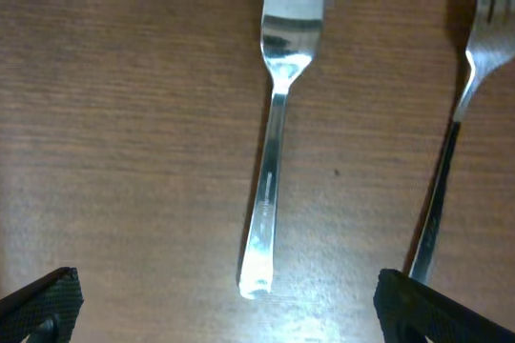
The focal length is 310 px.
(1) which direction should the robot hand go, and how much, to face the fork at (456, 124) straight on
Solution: 120 mm right; 27 mm up
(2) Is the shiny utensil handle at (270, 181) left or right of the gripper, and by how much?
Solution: 24 mm right
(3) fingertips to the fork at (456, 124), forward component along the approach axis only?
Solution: about 84 mm
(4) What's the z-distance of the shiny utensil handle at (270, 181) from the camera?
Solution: about 166 mm
